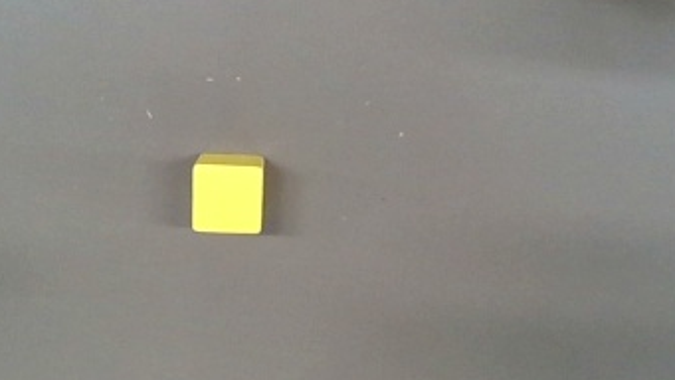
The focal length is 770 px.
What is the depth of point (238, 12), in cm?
57.5
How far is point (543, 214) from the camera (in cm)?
59.5
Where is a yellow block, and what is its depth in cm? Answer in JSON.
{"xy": [224, 183], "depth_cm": 54.5}
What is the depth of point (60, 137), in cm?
59.3
